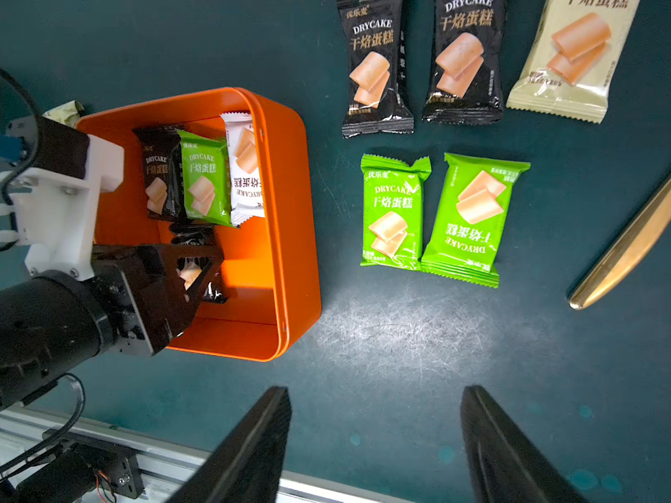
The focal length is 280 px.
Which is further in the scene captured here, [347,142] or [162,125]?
[162,125]

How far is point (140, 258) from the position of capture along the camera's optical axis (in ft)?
0.688

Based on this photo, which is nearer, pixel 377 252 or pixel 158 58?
pixel 377 252

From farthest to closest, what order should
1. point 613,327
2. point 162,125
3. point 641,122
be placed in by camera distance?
1. point 162,125
2. point 613,327
3. point 641,122

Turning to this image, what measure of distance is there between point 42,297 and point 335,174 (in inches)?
7.55

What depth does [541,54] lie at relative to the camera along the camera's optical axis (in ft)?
0.505

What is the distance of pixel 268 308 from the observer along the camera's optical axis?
0.287 m

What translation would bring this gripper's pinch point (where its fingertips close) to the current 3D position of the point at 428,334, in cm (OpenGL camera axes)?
(6.3, -1.4, -13.4)

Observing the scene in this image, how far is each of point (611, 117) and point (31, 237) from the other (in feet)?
1.156

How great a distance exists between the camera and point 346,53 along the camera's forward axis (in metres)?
0.215

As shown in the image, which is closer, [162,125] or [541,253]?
[541,253]

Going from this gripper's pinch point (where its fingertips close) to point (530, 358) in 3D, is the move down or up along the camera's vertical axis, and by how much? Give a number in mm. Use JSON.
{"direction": "down", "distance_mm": 25}

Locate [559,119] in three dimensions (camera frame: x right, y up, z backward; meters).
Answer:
(0.145, 0.079, -0.167)

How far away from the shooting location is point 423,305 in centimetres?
22.5

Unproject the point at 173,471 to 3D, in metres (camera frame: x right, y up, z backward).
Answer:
(-0.206, -0.265, -0.392)

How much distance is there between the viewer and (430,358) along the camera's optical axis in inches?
9.08

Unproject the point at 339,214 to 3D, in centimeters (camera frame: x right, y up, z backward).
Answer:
(0.5, 2.9, -24.0)

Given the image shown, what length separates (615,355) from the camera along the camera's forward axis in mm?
176

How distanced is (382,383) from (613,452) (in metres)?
0.175

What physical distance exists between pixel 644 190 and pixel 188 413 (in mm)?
481

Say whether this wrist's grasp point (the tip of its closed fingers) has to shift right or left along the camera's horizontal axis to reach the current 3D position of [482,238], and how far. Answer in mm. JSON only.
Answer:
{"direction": "right", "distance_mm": 86}

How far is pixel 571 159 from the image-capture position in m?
0.168

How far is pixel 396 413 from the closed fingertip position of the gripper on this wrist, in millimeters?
186

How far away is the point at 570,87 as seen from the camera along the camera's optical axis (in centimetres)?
15.2

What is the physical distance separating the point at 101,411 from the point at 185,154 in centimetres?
39.5

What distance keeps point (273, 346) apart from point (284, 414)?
0.153 meters

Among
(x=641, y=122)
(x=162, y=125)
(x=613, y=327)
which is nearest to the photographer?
(x=641, y=122)
